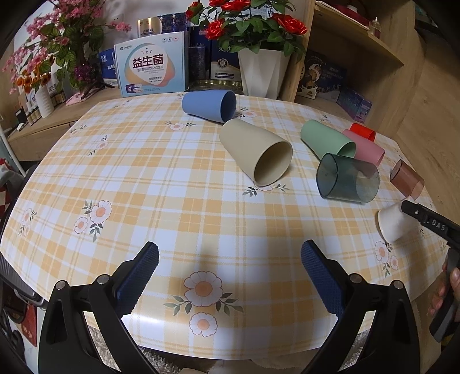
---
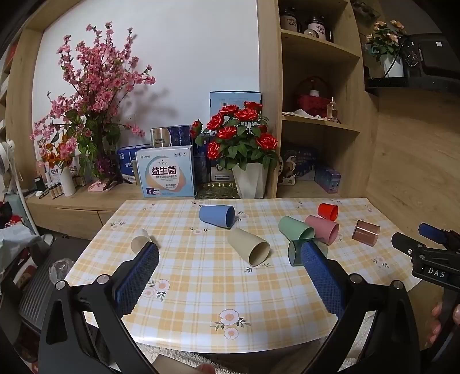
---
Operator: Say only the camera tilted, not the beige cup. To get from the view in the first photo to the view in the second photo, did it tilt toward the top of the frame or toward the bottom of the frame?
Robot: toward the top of the frame
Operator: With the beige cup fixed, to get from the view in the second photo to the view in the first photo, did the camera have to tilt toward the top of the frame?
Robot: no
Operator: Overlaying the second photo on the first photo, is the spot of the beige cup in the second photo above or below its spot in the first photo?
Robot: below
